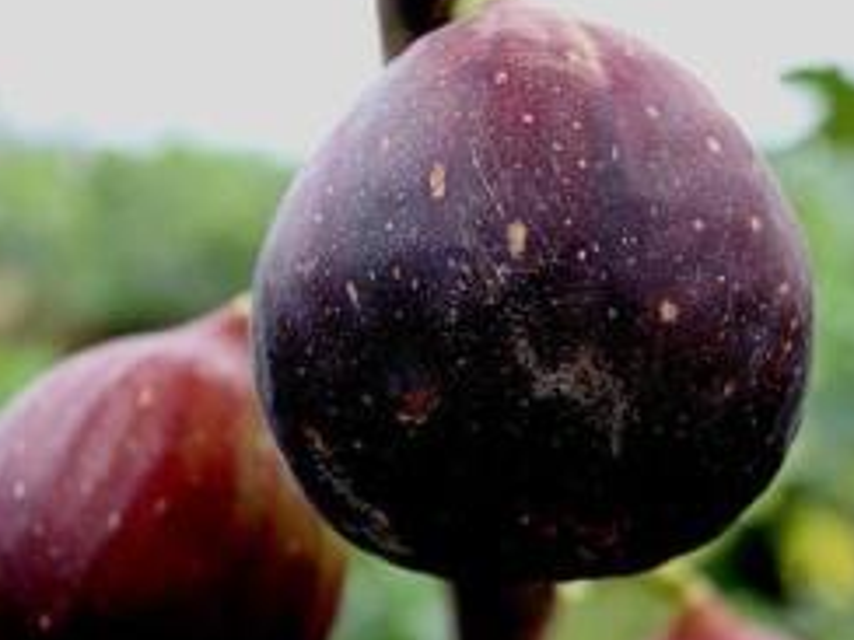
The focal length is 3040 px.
Q: Along the viewing direction, how far away is the unripe fig near column 530, row 309?
A: Roughly 26.3 centimetres
Q: Is the breadth of the unripe fig near column 530, row 309 smaller than 8.9 centimetres?
A: Yes
